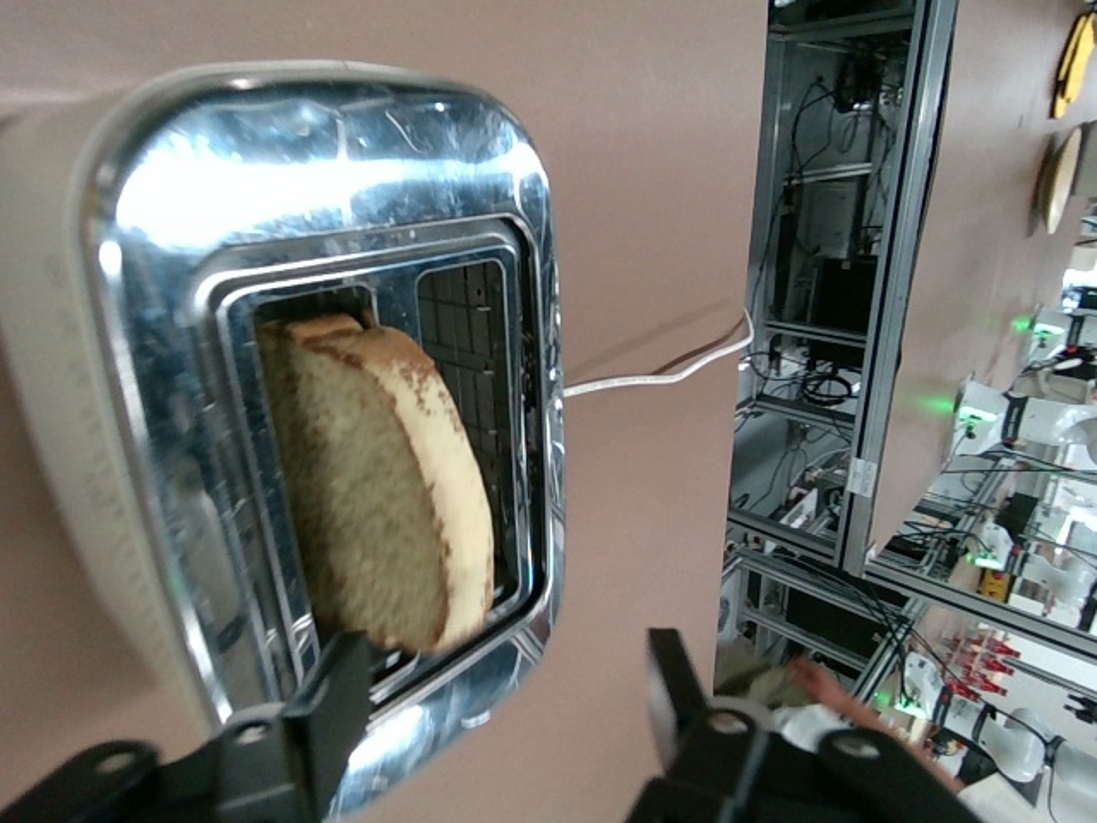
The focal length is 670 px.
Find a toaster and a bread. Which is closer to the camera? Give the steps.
Toaster: at (163, 223), depth ≈ 14.7 cm
Bread: at (381, 484), depth ≈ 18.3 cm
Depths: 14.7 < 18.3
Closer to the camera: toaster
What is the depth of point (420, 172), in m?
0.19
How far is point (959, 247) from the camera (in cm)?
137.4
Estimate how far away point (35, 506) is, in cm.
29.2
